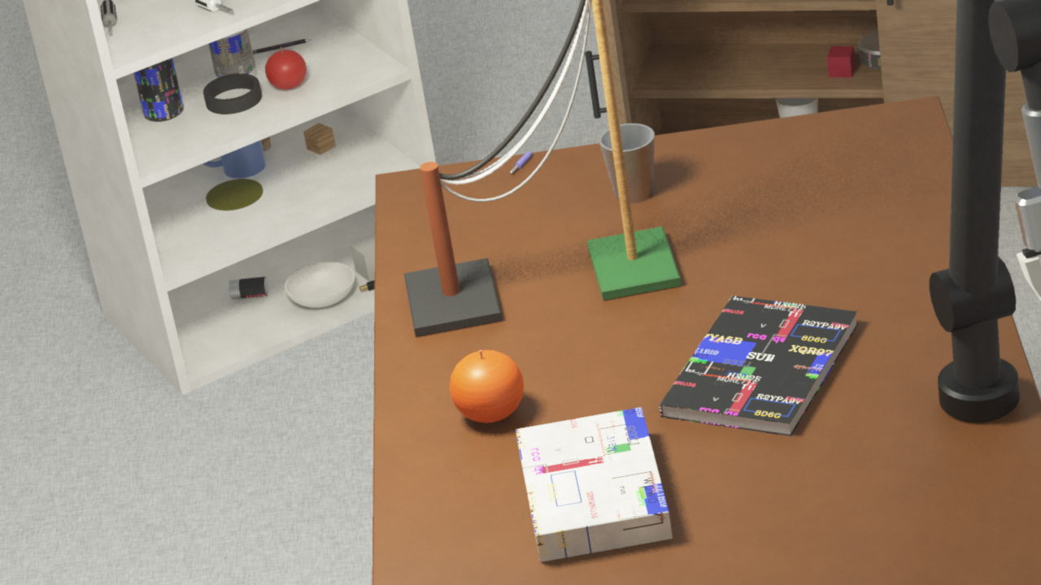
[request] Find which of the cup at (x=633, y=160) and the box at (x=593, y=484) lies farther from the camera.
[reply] the cup
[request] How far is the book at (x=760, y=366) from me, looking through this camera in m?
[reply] 3.22 m
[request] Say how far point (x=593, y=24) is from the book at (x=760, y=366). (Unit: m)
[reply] 2.48 m
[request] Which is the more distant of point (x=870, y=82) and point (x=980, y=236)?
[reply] point (x=870, y=82)
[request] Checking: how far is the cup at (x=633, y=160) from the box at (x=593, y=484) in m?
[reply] 0.62 m
